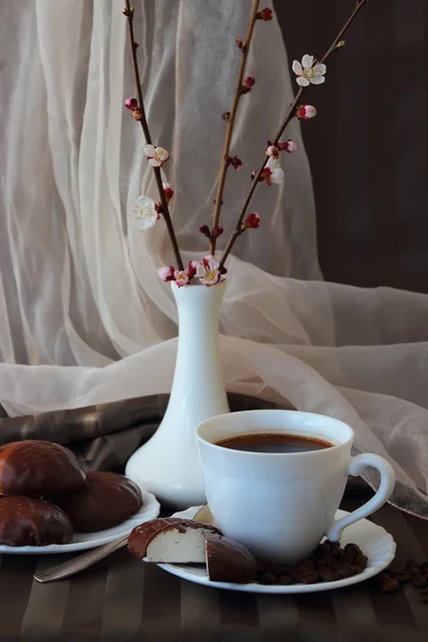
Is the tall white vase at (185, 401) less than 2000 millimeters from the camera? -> Yes
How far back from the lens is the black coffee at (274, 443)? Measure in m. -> Its depth is about 0.780 meters.
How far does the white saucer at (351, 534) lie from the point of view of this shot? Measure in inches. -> Close to 30.7 inches.
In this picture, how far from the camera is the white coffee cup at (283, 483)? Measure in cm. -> Estimated at 71.9 centimeters.
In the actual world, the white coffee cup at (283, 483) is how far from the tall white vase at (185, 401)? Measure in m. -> My estimate is 0.166 meters.
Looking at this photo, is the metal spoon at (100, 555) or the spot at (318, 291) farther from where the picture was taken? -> It would be the spot at (318, 291).
